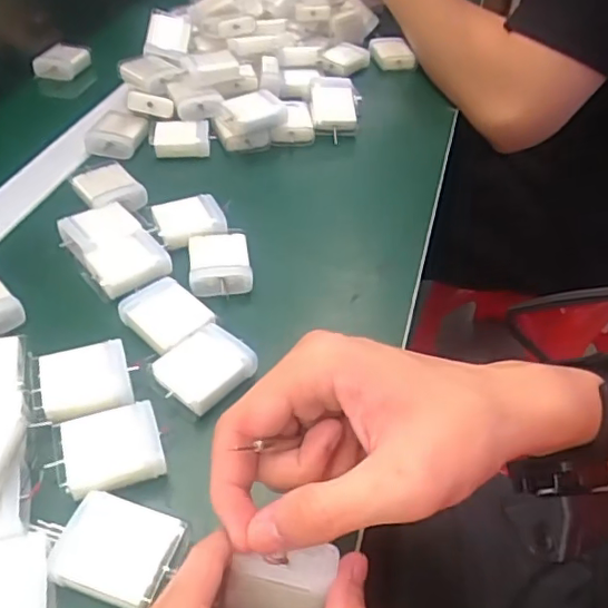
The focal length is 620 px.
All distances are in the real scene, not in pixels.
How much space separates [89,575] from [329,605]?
10.9cm

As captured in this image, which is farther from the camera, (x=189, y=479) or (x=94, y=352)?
(x=94, y=352)

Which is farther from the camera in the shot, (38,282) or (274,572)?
(38,282)

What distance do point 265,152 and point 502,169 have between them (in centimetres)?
33.1

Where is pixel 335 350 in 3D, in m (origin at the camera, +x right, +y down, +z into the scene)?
(0.013, 0.018, 0.246)

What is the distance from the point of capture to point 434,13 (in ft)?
2.200

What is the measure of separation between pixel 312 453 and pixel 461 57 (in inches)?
20.27

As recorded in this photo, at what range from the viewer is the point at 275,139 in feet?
1.880

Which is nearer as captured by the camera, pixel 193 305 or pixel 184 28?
pixel 193 305

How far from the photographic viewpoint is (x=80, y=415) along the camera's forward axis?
0.333 m

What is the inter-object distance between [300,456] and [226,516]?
1.48 inches

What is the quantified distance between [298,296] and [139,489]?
0.557 feet

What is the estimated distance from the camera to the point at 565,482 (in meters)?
0.289

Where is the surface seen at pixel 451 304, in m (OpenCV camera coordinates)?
(0.338, 0.001, 1.431)

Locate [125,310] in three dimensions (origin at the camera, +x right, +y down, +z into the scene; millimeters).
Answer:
(-111, 4, 387)

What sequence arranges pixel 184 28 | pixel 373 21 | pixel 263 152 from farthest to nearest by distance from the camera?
1. pixel 373 21
2. pixel 184 28
3. pixel 263 152

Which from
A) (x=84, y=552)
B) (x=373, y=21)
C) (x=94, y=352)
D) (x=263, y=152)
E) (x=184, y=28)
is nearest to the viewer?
(x=84, y=552)

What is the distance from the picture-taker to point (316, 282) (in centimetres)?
44.0

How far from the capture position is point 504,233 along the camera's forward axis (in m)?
0.825

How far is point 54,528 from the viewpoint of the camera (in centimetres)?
28.6

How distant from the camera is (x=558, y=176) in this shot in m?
0.766

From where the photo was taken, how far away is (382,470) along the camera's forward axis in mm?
217

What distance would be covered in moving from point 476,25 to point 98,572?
1.950 ft
